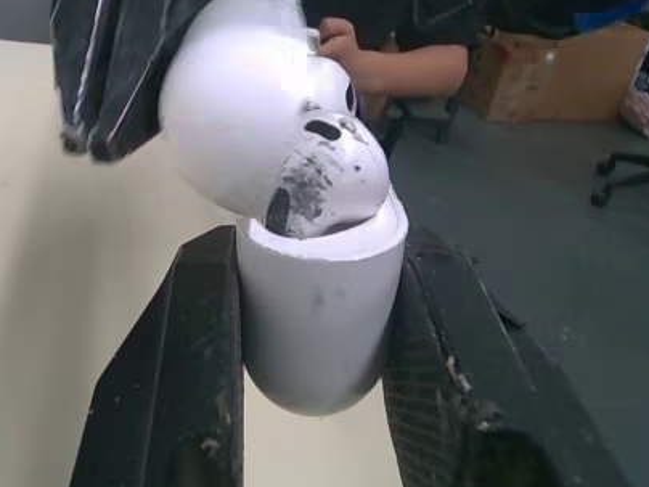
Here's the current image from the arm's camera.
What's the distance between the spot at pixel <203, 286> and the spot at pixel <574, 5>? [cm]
27.3 cm
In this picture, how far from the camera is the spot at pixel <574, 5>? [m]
0.286 m
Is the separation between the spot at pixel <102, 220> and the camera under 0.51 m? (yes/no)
yes
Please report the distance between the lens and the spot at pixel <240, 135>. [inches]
2.8 in
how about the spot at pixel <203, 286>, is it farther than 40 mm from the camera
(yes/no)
yes
